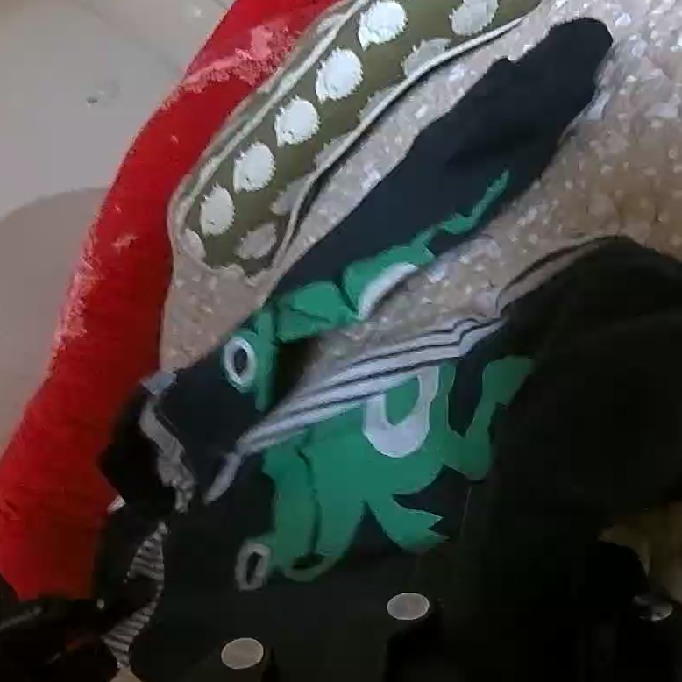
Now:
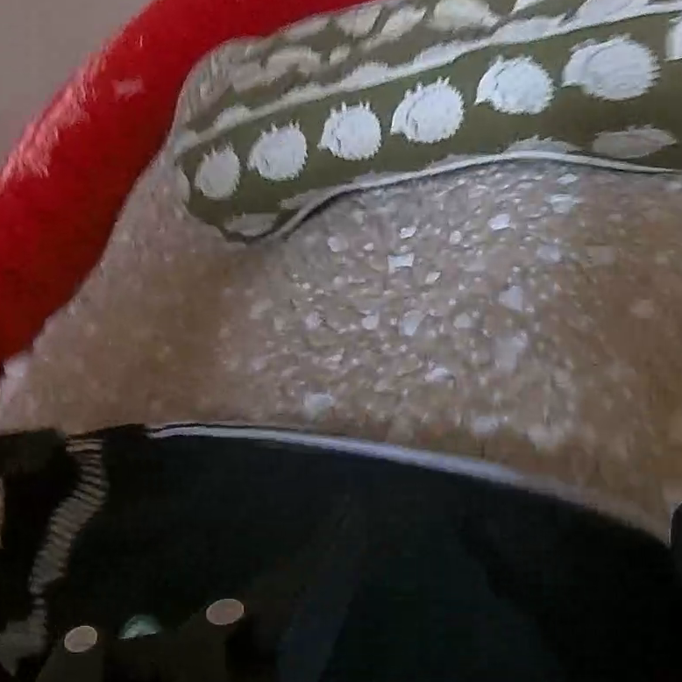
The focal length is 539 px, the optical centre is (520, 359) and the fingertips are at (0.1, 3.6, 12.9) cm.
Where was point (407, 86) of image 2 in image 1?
[315, 69]
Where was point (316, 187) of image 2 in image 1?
[291, 180]
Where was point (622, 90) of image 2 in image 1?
out of view
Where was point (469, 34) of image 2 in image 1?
[338, 20]
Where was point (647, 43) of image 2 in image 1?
out of view
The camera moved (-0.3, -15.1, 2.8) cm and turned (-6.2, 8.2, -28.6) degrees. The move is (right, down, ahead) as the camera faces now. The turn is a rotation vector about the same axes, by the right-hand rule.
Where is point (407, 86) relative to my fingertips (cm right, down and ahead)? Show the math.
In image 1: (315, 69)
Lens distortion: too large to triangulate
Depth ≈ 25.4 cm
Right of the camera ≈ -6.0 cm
Down from the camera ≈ -14.4 cm
Offset = (right, down, depth) - fingertips = (-6.0, -14.4, 25.4) - (0.1, 3.6, 12.9) = (-6.1, -18.0, 12.5) cm
Between the fingers? no
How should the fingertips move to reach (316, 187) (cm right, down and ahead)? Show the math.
In image 1: (291, 180)
Lens distortion: too large to triangulate
Depth ≈ 30.4 cm
Right of the camera ≈ -12.7 cm
Down from the camera ≈ -10.7 cm
Offset = (right, down, depth) - fingertips = (-12.7, -10.7, 30.4) - (0.1, 3.6, 12.9) = (-12.8, -14.3, 17.5) cm
Between the fingers? no
